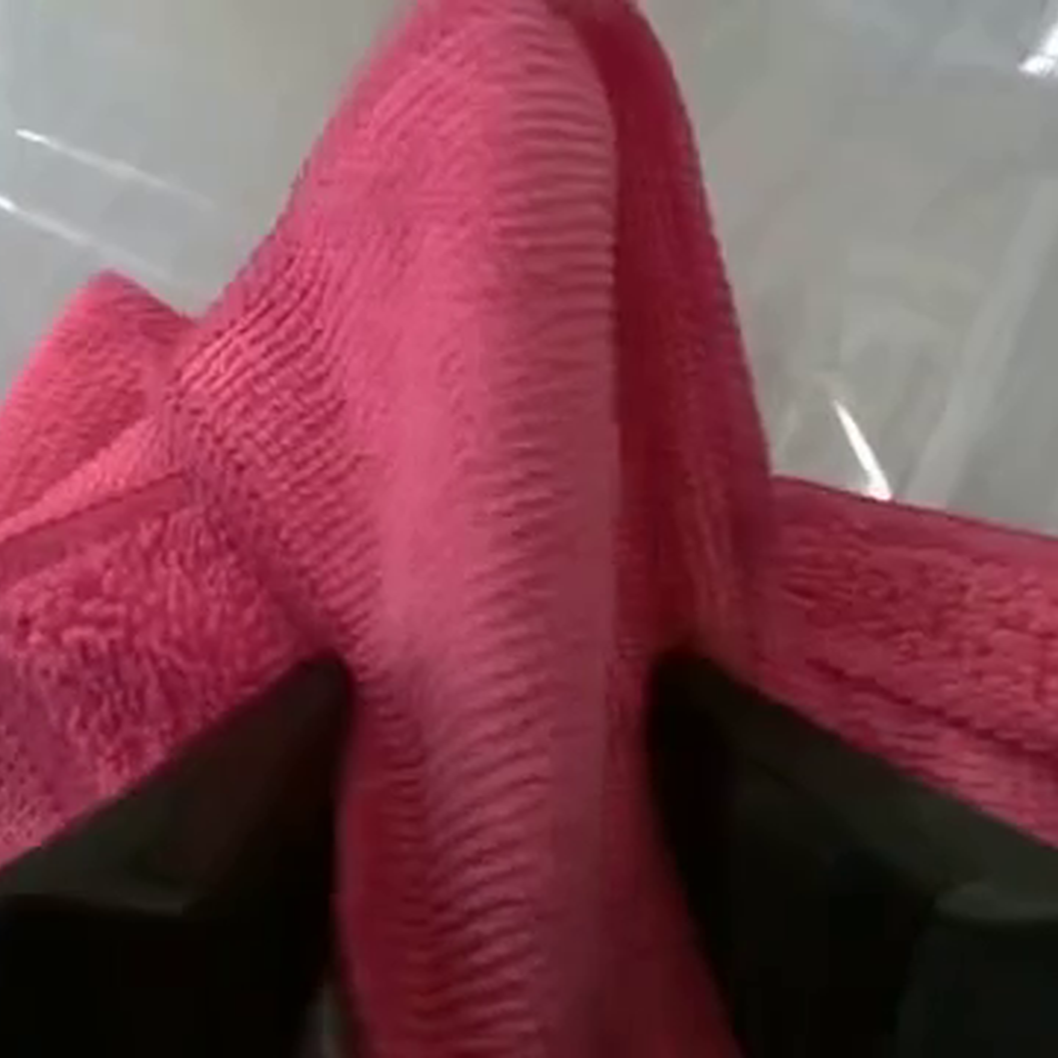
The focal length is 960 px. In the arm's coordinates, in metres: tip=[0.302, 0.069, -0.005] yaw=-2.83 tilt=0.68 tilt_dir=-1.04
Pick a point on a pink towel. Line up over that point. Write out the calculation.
Pink towel: pixel (477, 559)
Going straight down, the gripper lands at: (512, 703)
Offset right in the picture ≈ 0.001 m
Offset up in the picture ≈ 0.008 m
Picture right, in the arm's axes = (cos(yaw), sin(yaw)) = (cos(-2.83), sin(-2.83)) = (-0.952, -0.307)
Picture up, in the arm's axes = (-sin(yaw), cos(yaw)) = (0.307, -0.952)
Move = offset right × picture right + offset up × picture up = 0.001 × (-0.952, -0.307) + 0.008 × (0.307, -0.952) = (0.002, -0.008) m
New position = tip + move = (0.302, 0.069) + (0.002, -0.008) = (0.304, 0.061) m
Distance to move = √(0.002² + (-0.008)²) = 0.008 m
Lined up to begin with (within 0.02 m)? 0.008 < 0.02, so yes
